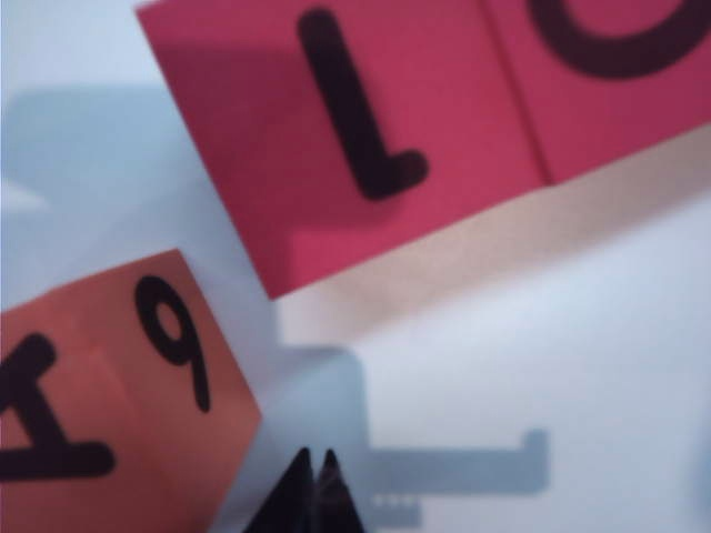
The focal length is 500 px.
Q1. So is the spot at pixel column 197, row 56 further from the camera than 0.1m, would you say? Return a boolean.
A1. False

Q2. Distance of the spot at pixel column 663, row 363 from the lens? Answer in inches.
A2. 5.3in

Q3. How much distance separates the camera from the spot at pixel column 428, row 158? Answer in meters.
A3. 0.079m

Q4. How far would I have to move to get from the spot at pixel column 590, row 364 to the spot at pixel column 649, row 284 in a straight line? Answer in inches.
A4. 1.0in

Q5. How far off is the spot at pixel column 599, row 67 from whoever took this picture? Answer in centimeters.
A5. 7.7cm

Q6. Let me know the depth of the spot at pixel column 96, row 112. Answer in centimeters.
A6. 12.7cm

